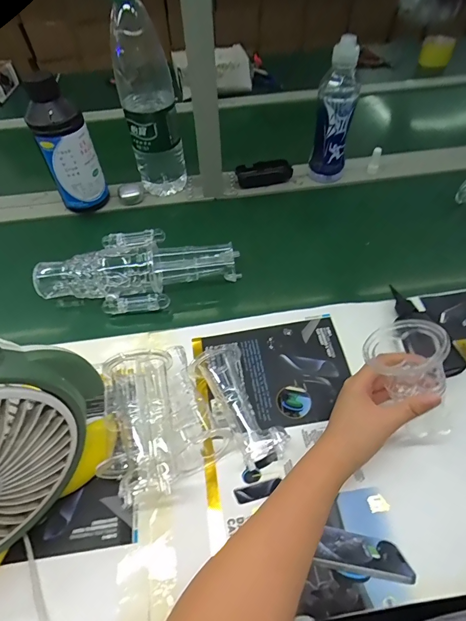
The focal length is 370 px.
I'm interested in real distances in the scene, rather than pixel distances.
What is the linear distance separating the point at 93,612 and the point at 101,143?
0.869 meters

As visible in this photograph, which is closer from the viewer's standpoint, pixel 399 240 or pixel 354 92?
pixel 354 92

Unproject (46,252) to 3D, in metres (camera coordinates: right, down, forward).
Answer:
(-0.366, -0.115, 0.725)

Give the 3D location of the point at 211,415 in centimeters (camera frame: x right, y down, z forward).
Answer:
(-2.5, 12.2, 43.2)

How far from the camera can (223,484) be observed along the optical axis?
400 millimetres

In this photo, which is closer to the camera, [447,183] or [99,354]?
[99,354]

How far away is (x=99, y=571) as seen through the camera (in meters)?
0.355

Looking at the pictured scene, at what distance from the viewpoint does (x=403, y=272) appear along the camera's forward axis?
125.3 cm

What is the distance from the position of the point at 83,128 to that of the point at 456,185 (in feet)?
2.363

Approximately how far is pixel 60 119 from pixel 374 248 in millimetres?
950

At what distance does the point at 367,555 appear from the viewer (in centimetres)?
35.5

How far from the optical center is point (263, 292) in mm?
1425

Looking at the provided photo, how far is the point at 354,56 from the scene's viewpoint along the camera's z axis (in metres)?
0.581

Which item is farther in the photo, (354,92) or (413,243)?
(413,243)

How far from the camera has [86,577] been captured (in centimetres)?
35.2

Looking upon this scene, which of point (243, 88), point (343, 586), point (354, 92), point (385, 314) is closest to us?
point (343, 586)

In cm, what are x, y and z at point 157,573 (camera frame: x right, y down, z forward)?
(-7.2, 25.2, 35.4)

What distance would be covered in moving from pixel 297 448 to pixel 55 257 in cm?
58.3

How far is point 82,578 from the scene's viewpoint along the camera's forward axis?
351 millimetres

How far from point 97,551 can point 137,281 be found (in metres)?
0.343

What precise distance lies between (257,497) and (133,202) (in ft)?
1.868

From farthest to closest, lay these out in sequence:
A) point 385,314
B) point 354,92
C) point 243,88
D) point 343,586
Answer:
point 243,88 > point 354,92 > point 385,314 > point 343,586

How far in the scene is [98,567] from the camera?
0.356 meters
